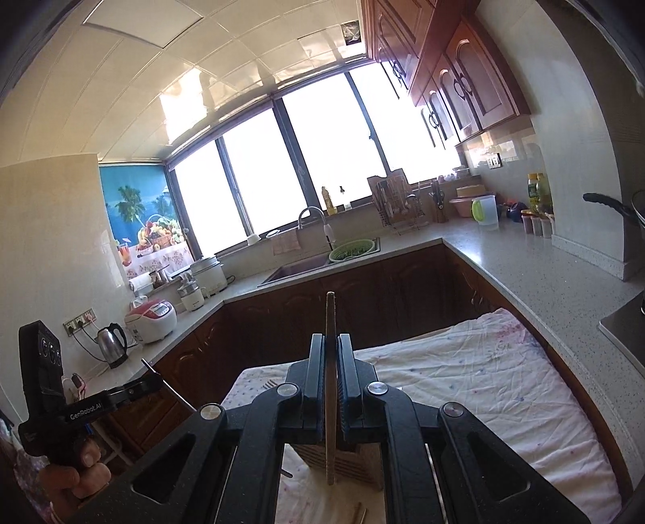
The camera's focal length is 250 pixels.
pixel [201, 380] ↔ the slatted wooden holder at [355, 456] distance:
1.27 meters
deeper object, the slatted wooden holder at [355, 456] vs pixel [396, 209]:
pixel [396, 209]
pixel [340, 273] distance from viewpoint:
1.35 meters
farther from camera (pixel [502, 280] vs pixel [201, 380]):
pixel [201, 380]
